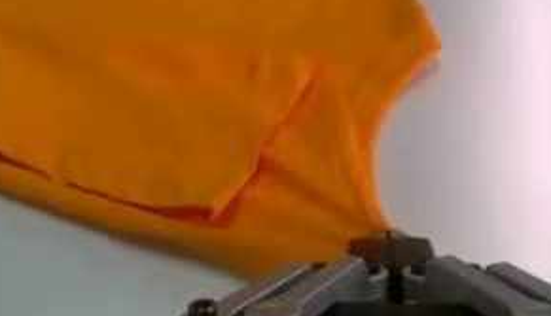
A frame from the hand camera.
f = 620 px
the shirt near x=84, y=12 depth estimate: 32 centimetres.
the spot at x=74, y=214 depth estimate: 24 centimetres.
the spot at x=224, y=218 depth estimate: 25 centimetres.
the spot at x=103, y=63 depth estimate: 30 centimetres.
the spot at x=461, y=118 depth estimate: 30 centimetres.
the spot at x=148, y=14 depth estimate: 33 centimetres.
